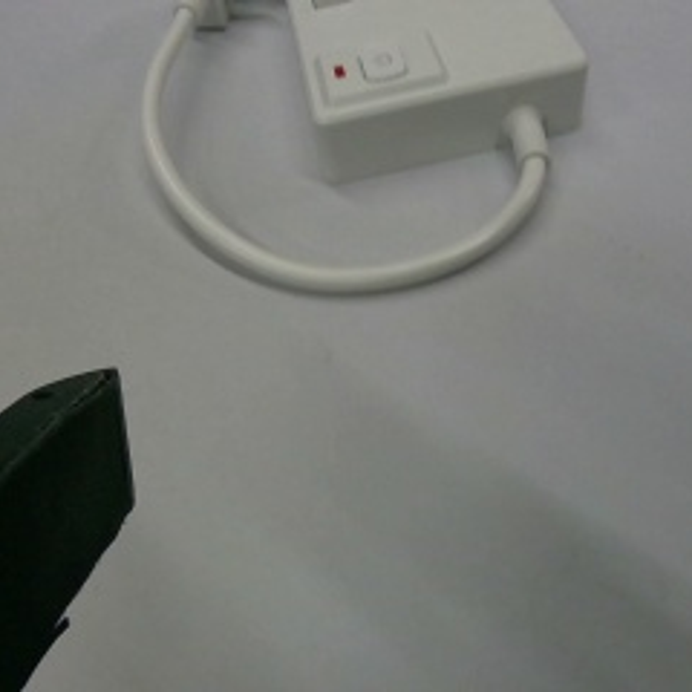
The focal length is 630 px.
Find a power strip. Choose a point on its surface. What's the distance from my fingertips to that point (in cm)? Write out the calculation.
Where the fingertips would meet: pixel (423, 382), depth ≈ 11.2 cm
Power strip: pixel (422, 67), depth ≈ 19.1 cm
Ahead = object depth − fingertip depth = 19.1 − 11.2 = 7.9 cm
Right of the fingertips ≈ 0.6 cm
Down from the fingertips ≈ -9.2 cm
Total distance = √(ahead² + right² + down²) = √(7.9² + 0.6² + (-9.2)²) = 12.1 cm
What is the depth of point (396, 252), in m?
0.188
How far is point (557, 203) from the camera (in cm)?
19.1
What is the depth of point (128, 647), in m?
0.135
